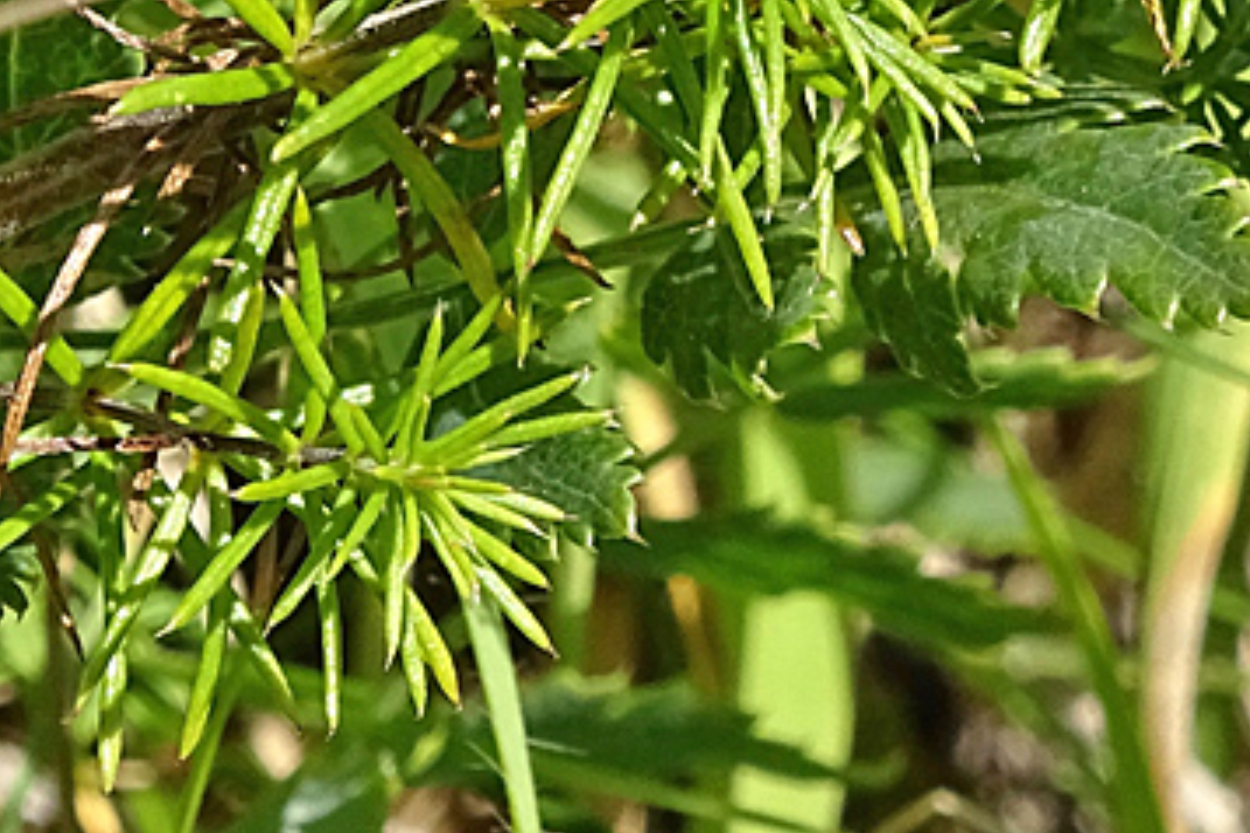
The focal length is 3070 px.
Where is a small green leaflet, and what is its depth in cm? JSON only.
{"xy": [1062, 236], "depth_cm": 17.0}
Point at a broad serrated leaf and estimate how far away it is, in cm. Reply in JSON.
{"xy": [835, 575], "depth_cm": 23.2}
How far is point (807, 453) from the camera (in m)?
0.28
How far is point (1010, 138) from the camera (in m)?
0.18
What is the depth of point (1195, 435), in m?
0.29
